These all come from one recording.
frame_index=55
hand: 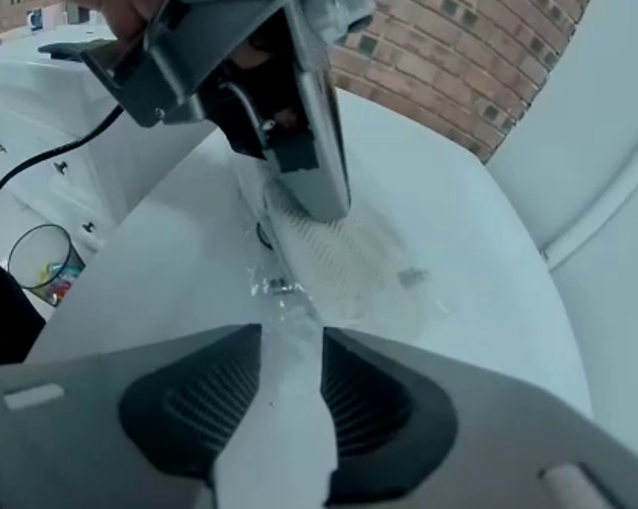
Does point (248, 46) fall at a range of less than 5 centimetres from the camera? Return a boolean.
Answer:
false
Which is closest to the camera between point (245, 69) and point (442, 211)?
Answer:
point (245, 69)
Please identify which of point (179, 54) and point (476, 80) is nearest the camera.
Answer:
point (179, 54)
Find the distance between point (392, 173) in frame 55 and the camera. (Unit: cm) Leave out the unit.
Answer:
31.4
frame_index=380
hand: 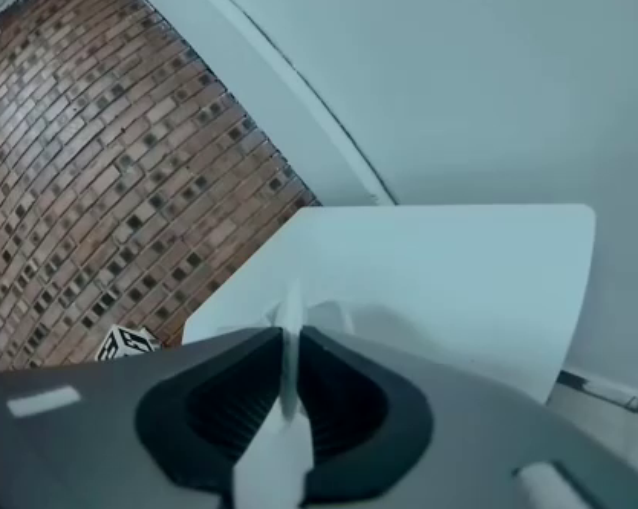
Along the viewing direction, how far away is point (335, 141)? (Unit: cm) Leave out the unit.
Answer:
48.3
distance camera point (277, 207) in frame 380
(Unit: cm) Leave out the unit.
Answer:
87.1
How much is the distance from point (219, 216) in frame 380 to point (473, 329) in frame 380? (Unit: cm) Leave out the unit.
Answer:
80.2
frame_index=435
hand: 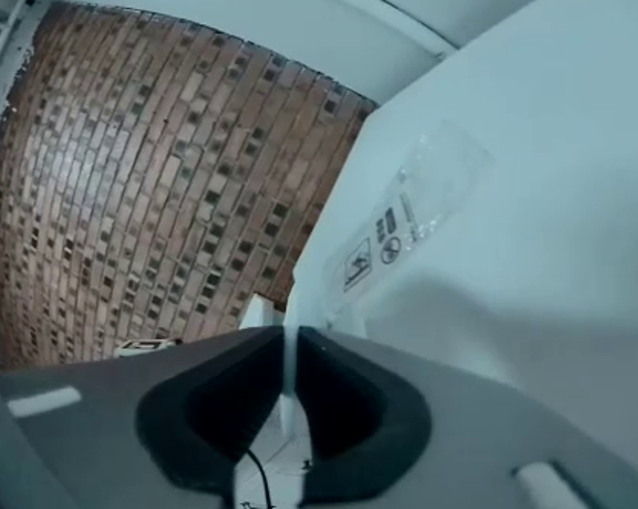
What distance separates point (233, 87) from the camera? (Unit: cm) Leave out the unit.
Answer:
63.8
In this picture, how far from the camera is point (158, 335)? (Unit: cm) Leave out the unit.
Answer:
87.9
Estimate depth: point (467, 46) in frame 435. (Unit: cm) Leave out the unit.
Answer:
26.2
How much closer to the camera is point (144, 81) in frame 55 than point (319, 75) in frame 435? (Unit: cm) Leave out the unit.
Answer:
59.6
